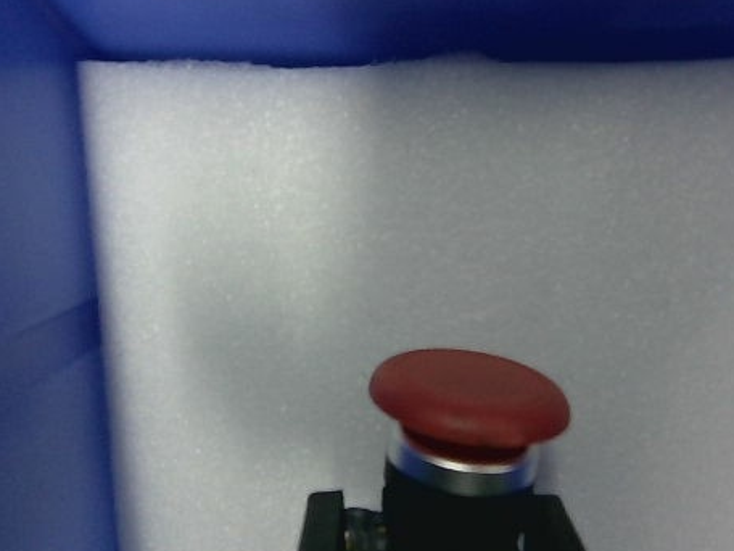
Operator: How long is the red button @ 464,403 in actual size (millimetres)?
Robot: 37 mm
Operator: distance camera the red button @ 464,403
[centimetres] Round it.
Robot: 14 cm
